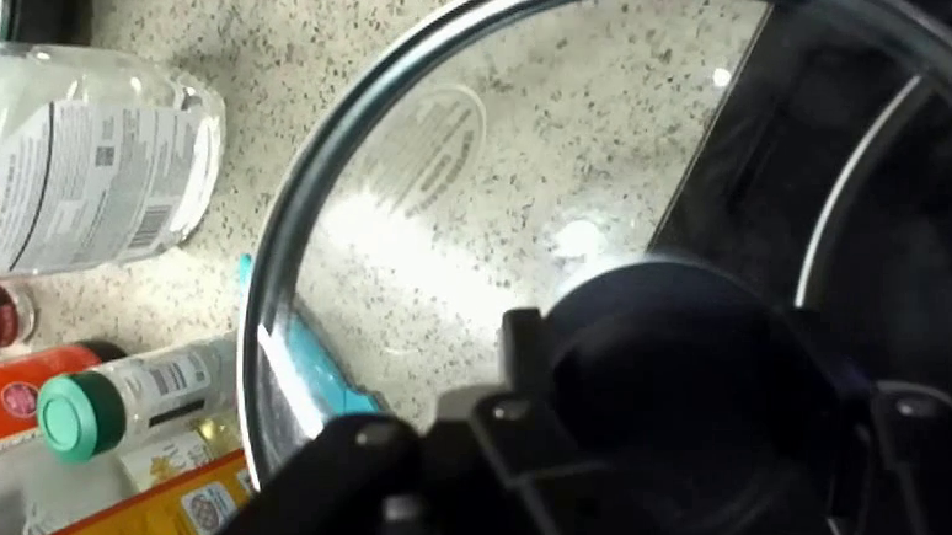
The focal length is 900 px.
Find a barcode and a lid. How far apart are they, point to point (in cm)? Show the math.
Barcode: pixel (154, 219), depth ≈ 47.5 cm
Lid: pixel (83, 416), depth ≈ 40.5 cm
Gap in the image plane ≈ 9.4 cm
Depth gap = 47.5 − 40.5 = 7.0 cm
Distance = √(gap in the image plane² + depth gap²) = √(9.4² + 7.0²) = 11.7 cm
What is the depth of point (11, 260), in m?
0.423
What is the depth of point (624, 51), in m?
0.378
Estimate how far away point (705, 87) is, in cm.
36.6
